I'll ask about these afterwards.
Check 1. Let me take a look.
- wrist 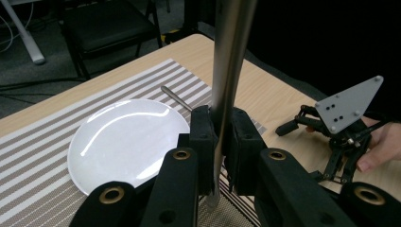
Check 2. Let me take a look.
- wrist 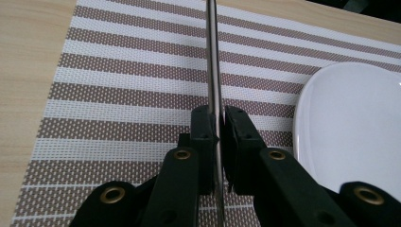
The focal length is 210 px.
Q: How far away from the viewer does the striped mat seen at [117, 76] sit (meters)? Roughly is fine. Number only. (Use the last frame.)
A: 0.13
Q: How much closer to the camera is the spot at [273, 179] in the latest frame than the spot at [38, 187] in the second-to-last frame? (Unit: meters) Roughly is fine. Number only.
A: 0.24
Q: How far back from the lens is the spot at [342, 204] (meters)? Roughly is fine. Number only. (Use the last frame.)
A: 0.06
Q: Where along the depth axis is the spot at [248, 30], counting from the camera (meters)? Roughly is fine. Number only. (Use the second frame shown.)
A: 0.19
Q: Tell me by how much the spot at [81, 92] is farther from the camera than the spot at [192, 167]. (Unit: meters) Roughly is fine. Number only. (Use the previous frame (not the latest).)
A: 0.37
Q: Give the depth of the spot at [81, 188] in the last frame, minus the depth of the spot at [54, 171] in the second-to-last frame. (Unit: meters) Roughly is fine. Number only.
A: -0.22
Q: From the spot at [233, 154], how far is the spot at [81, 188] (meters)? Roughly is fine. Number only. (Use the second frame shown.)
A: 0.08
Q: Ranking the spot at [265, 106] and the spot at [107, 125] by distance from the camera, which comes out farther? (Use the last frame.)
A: spot at [265, 106]
